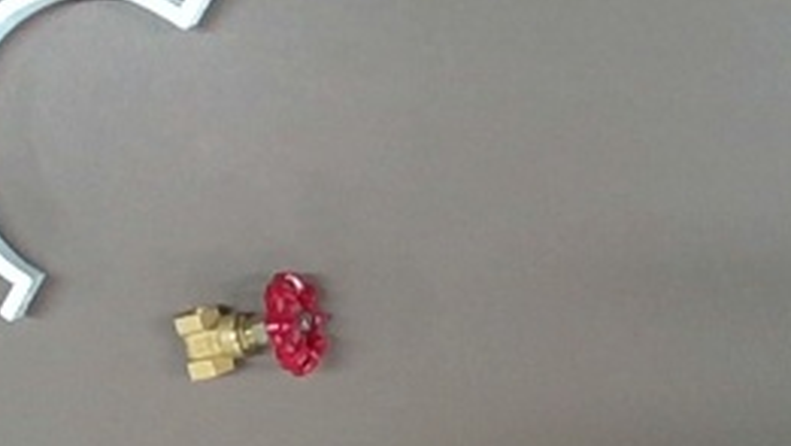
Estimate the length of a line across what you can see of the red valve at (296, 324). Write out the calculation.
Actual size ≈ 4.9 cm
Edge pixels: (291, 274), (301, 373)
Size in the image = √((301 − 291)² + (373 − 274)²) = 100 px
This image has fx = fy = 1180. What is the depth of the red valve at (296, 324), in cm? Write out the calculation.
Depth = focal length × actual size / size in the image = 1180 × 4.9 / 100 = 57.8 cm
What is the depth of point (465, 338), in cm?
61.4
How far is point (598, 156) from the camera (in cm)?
59.1
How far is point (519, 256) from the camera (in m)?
0.604
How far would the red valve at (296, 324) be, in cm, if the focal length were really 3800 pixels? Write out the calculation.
Depth = focal length × actual size / size in the image = 3800 × 4.9 / 100 = 186.2 cm
